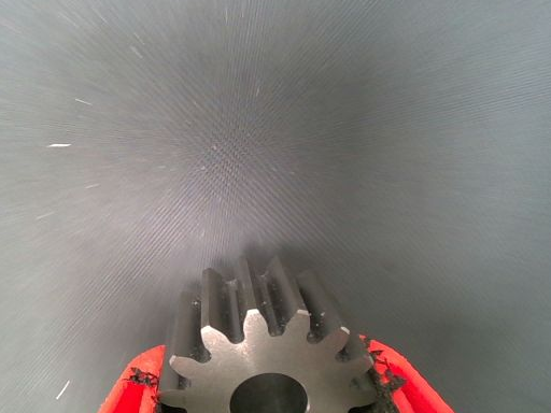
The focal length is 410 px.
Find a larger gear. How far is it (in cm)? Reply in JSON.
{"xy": [268, 362], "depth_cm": 7.4}
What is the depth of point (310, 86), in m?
0.094
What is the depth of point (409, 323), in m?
0.115
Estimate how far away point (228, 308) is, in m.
0.083
